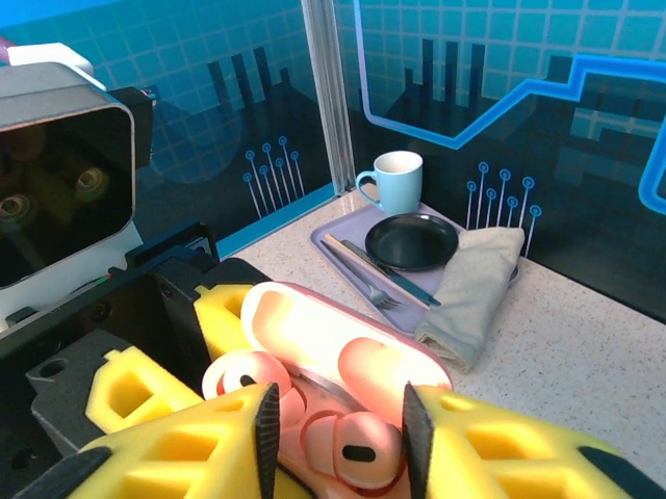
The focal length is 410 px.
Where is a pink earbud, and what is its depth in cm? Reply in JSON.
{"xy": [349, 450], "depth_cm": 8.8}
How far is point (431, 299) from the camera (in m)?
0.572
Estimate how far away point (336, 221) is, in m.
0.764
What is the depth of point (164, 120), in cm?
64.9
